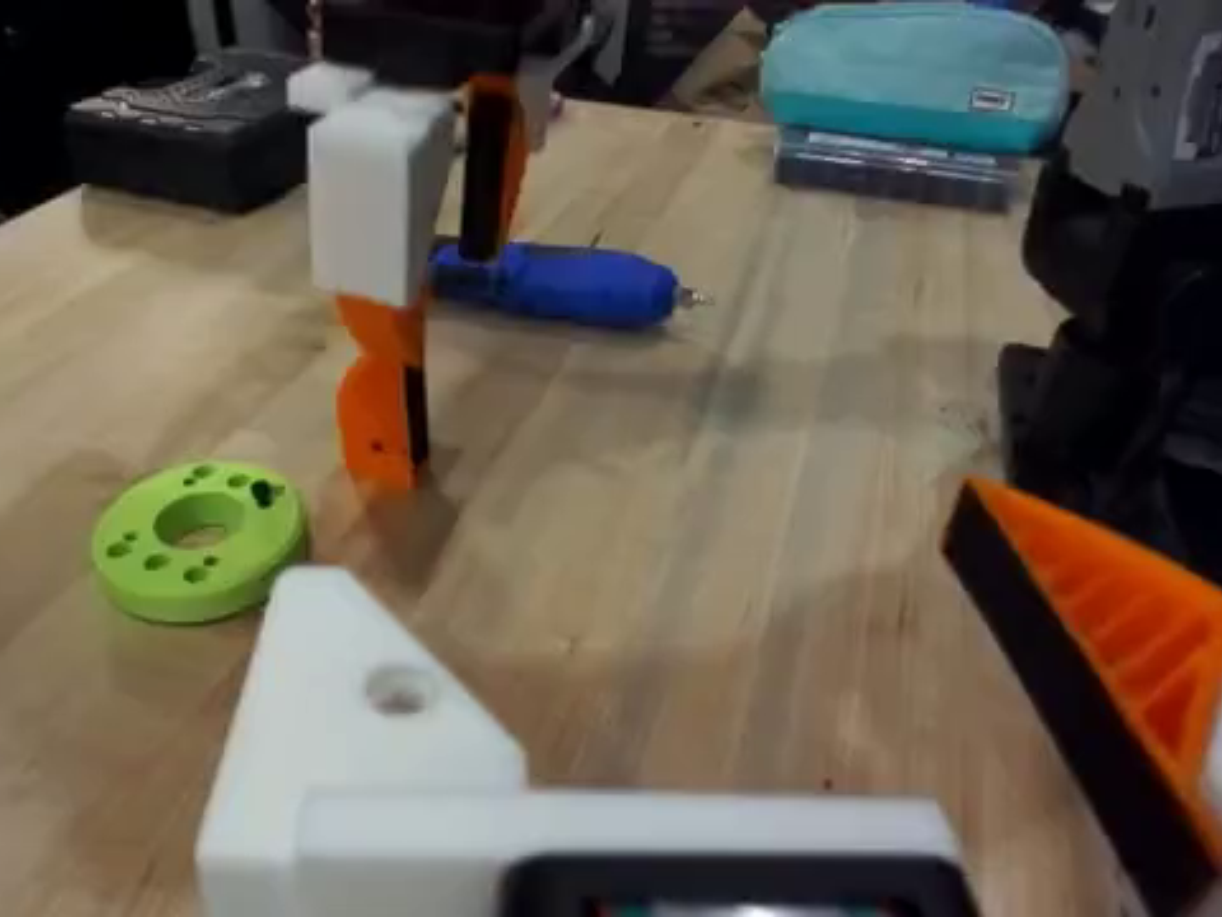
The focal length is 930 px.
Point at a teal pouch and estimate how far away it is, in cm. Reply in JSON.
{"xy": [940, 75], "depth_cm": 72.6}
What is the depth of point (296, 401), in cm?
51.1
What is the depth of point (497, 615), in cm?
38.6
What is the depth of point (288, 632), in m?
0.140
